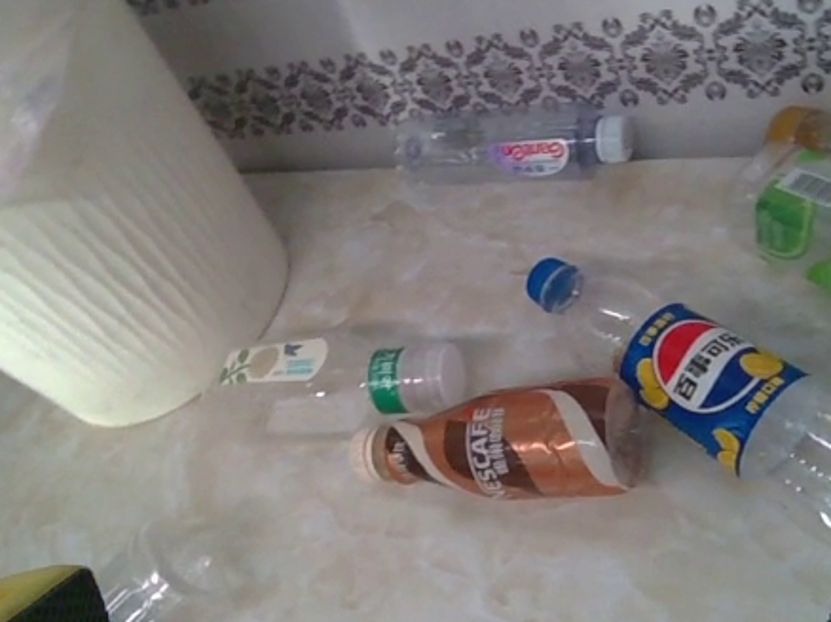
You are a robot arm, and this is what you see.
1. Which horizontal way, in image terms, does the small green-and-white bottle at (x=346, y=372) need to be moved to align with the gripper?
(1) right
(2) left
1
2. in this photo, which way does the small green-and-white bottle at (x=346, y=372) have to slide to end up at the blue-capped cola bottle at (x=716, y=391): right or left?
(1) left
(2) right
2
